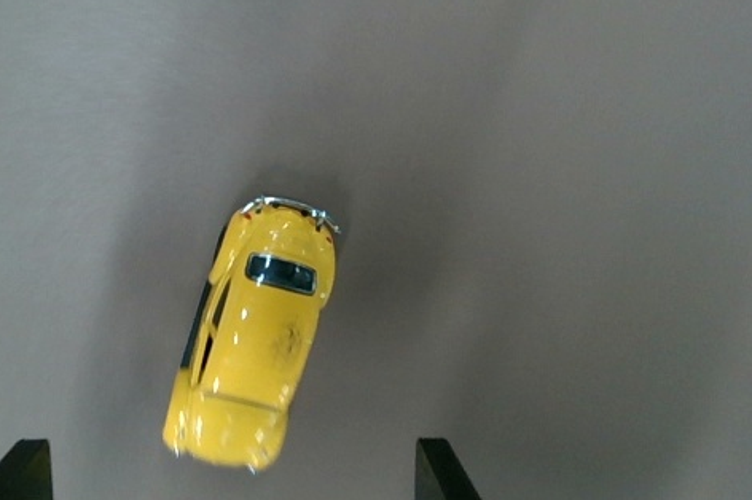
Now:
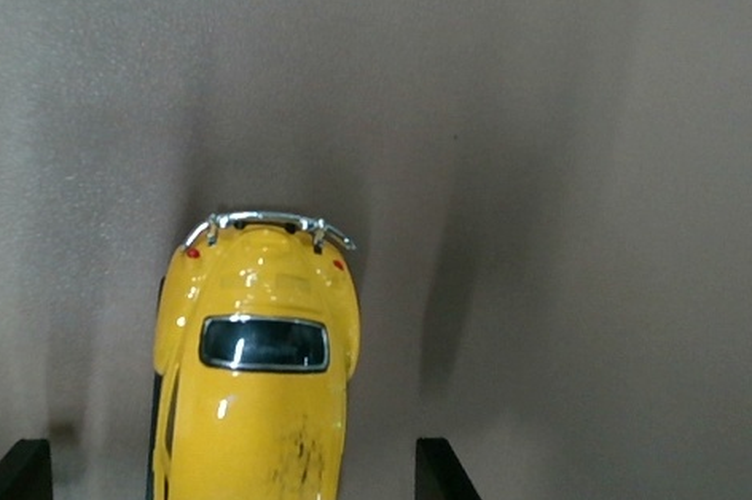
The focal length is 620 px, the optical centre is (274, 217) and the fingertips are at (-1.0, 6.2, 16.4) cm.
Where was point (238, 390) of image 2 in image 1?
[260, 295]
